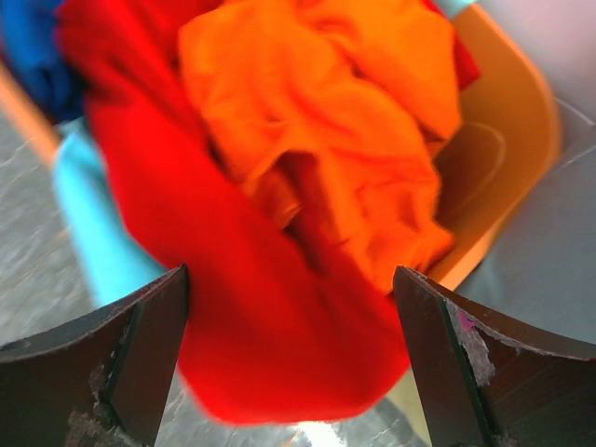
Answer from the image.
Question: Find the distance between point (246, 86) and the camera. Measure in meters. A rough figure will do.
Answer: 0.22 meters

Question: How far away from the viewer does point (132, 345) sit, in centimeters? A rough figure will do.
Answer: 10 centimeters

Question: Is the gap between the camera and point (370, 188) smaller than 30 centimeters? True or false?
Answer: true

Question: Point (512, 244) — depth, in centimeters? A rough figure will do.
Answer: 19 centimeters

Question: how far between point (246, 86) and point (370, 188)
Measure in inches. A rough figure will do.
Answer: 4 inches

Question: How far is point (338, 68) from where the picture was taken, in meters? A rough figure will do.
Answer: 0.22 meters

